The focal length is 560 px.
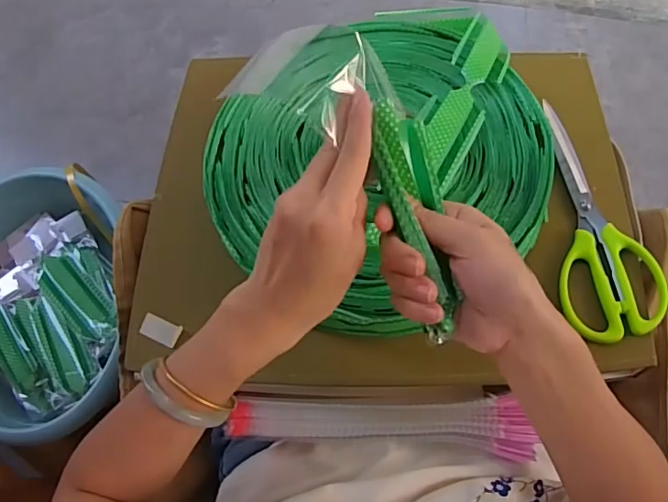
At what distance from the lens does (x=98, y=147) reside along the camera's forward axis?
110.1 centimetres

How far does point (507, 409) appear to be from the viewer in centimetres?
41.1

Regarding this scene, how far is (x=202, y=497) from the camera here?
1.451 feet

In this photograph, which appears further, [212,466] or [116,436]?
[212,466]

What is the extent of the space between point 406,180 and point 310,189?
2.43 inches

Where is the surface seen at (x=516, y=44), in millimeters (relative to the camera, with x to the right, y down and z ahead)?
(401, -452, 1137)

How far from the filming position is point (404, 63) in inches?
19.87

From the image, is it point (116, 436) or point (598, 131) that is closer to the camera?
point (116, 436)

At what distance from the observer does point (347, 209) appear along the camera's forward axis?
0.296 m

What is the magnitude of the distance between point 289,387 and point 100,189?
0.383 m

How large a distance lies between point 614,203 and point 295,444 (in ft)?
1.145

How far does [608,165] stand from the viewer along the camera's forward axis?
48.7 centimetres

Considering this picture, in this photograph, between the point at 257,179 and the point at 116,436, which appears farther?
the point at 257,179

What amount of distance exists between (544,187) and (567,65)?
19.5 cm

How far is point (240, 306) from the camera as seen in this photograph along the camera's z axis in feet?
1.064

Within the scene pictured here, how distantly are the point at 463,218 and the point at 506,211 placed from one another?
12.4cm

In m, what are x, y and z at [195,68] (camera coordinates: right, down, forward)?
(-0.159, -0.196, 0.591)

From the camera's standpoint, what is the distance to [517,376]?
0.321 metres

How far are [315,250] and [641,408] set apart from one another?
0.365 m

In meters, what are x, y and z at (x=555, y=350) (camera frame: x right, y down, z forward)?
(0.125, 0.060, 0.303)

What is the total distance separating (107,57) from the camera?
123.2cm
